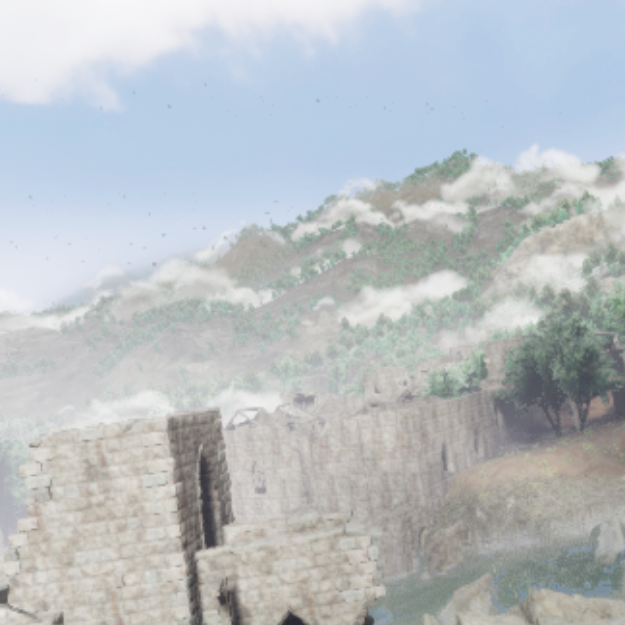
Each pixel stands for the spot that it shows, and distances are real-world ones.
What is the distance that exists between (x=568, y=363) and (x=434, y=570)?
23785 mm

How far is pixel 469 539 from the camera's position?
40.3m

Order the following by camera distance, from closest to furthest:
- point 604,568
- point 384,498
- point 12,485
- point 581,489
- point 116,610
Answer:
point 116,610, point 604,568, point 581,489, point 384,498, point 12,485

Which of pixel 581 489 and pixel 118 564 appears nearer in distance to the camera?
pixel 118 564

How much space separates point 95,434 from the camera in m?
20.5

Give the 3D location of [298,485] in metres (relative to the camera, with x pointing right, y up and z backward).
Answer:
(-0.88, -14.68, -51.40)

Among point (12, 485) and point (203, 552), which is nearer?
point (203, 552)

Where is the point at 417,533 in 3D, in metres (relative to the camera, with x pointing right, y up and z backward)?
(7.68, -16.09, -42.66)

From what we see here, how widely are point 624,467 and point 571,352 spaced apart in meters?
12.3

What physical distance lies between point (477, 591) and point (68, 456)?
19.7 metres

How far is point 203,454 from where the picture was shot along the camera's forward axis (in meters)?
23.2

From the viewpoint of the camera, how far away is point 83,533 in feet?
66.3

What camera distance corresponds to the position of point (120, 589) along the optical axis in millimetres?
19846

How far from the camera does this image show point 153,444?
20.2 m

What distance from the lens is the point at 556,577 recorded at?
31533mm

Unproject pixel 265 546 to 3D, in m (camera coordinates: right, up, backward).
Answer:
(-1.43, -7.86, -20.43)

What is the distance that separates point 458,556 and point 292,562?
22.3 metres

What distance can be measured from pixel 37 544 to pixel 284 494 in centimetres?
3349

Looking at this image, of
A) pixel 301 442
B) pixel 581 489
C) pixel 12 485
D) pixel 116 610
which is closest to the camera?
pixel 116 610

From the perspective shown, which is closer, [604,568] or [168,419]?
[168,419]

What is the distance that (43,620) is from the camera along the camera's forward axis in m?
15.3

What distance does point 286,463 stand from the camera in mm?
52155

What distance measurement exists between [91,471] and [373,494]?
30.5 meters
